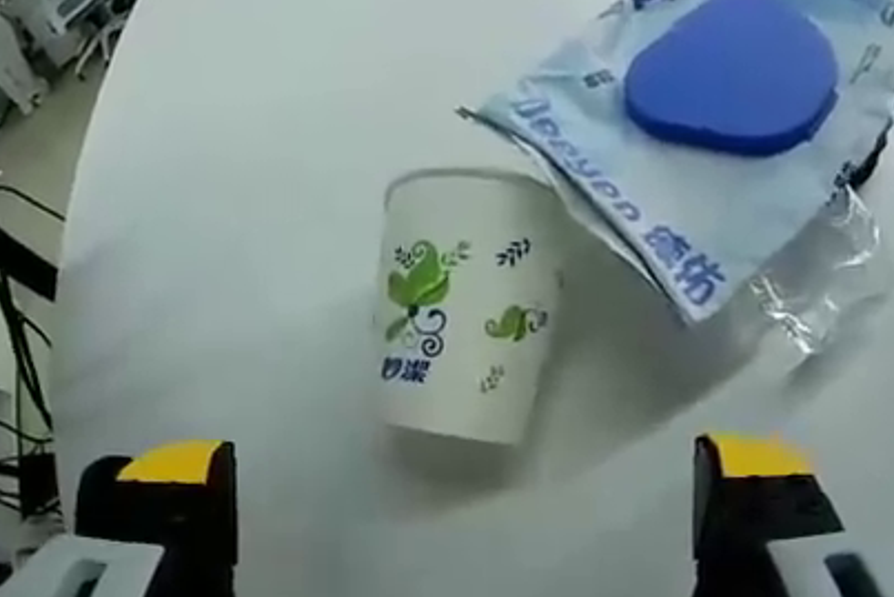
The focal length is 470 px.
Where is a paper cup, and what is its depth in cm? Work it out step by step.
Position in the image: (473, 245)
Edges: (453, 436), (481, 171)
Size in pixels = √((481 - 453)² + (436 - 171)²) = 266 px
Actual size ≈ 7.8 cm
Depth = focal length × actual size / size in pixels = 470 × 7.8 / 266 = 13.8 cm
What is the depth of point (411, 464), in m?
0.17
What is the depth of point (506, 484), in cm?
15.9
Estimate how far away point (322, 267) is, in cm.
21.7
